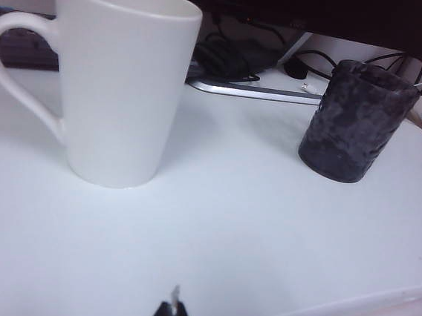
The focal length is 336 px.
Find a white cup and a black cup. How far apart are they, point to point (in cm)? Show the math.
White cup: pixel (123, 89), depth ≈ 19.7 cm
Black cup: pixel (353, 123), depth ≈ 30.4 cm
Gap across the image ≈ 18.0 cm
Depth gap = 30.4 - 19.7 = 10.7 cm
Total distance = sqrt(gap across the image^2 + depth gap^2) = sqrt(18.0^2 + 10.7^2) = 20.9 cm
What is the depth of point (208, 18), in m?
0.501
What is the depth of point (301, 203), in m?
0.292
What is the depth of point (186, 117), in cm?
35.9
